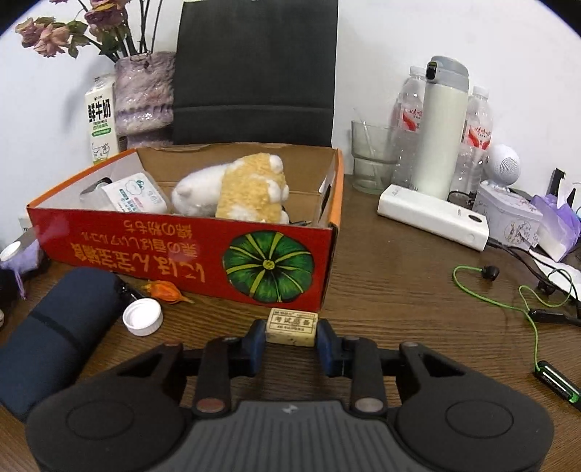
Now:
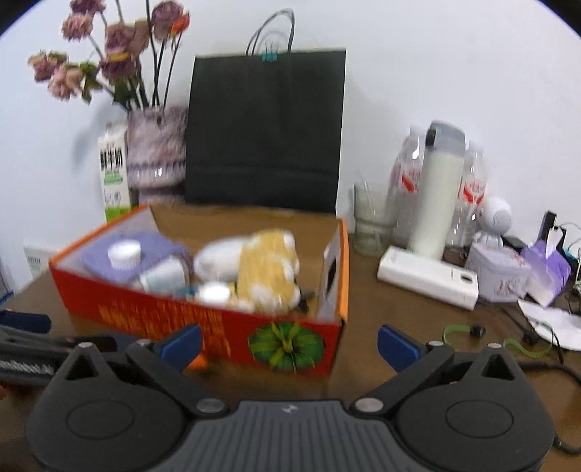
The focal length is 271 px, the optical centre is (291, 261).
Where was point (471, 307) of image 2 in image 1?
[481, 248]
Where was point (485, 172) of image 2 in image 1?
[491, 118]
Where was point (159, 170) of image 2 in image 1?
[146, 113]
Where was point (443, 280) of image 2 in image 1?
[450, 217]
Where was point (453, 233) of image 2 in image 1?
[458, 179]
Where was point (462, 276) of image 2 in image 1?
[470, 216]
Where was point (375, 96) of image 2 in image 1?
[372, 37]
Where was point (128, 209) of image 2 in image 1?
[115, 155]
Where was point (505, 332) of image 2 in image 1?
[519, 278]
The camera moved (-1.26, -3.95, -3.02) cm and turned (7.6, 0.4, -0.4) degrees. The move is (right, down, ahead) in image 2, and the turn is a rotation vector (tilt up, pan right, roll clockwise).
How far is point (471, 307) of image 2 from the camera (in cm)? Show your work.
Same point in image 1: (481, 248)
Lens distortion: too large to triangulate
Depth by eye: about 30.0 cm
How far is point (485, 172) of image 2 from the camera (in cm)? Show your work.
Same point in image 1: (491, 118)
Lens distortion: too large to triangulate
Depth by eye: about 40.6 cm
